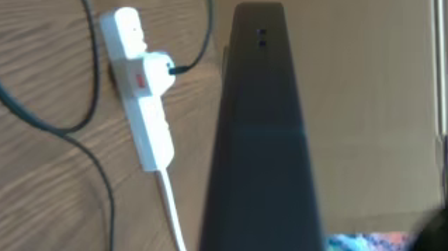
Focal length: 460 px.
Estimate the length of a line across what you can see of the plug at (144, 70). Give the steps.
Physical size: about 20.6 cm
Edges: (125, 7), (171, 160)
Size in the image = sqrt((171 - 125)^2 + (160 - 7)^2) = 160 px
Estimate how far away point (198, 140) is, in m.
0.808
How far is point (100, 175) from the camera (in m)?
0.509
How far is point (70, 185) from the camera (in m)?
0.459
